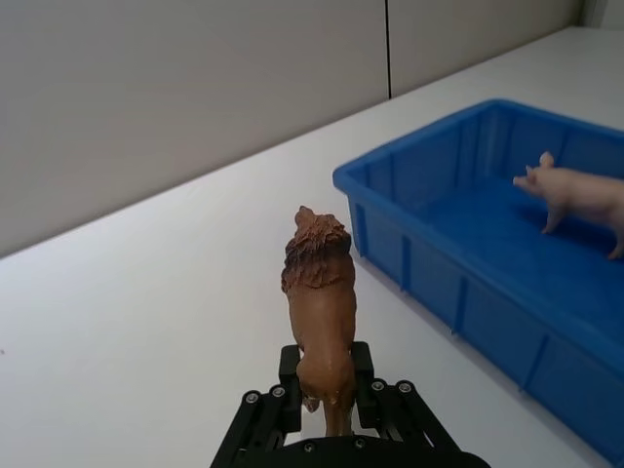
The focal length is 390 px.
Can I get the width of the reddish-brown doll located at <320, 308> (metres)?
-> 0.028 metres.
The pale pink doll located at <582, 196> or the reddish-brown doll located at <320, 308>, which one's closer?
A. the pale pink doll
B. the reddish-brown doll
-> B
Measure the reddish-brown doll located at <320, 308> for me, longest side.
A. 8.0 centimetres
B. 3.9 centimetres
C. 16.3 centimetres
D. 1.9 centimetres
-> A
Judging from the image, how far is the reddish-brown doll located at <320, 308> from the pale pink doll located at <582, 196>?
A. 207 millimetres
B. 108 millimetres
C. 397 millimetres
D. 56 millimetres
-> A
